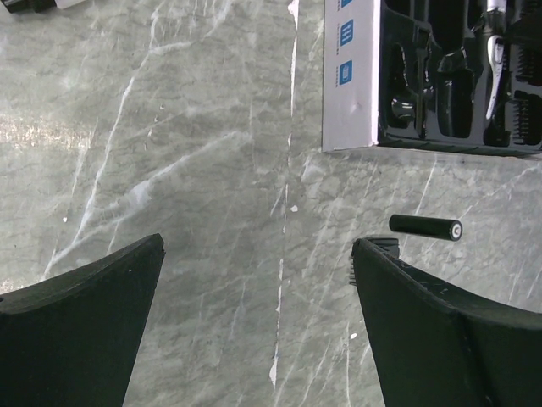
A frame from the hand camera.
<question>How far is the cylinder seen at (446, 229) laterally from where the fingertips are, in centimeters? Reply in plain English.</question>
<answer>Approximately 15.2 cm right.</answer>
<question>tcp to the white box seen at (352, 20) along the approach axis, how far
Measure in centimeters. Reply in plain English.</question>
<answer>The white box seen at (352, 20) is 18.0 cm ahead.</answer>
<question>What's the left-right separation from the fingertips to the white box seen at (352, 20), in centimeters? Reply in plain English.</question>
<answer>6.5 cm right to line up with the white box seen at (352, 20).</answer>
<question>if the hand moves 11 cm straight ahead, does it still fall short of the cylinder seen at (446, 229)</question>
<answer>No</answer>
